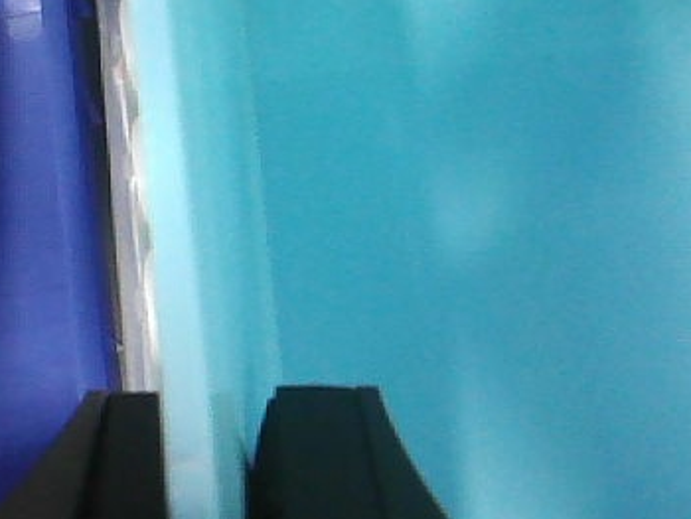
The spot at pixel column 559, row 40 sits 20.3 centimetres from the camera.
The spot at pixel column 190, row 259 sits 10.2 centimetres from the camera.
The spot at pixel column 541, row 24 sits 20.3 centimetres from the camera.
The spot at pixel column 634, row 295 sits 19.8 centimetres from the camera.
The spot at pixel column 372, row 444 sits 10.1 centimetres from the camera.
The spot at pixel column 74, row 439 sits 10.0 centimetres from the camera.
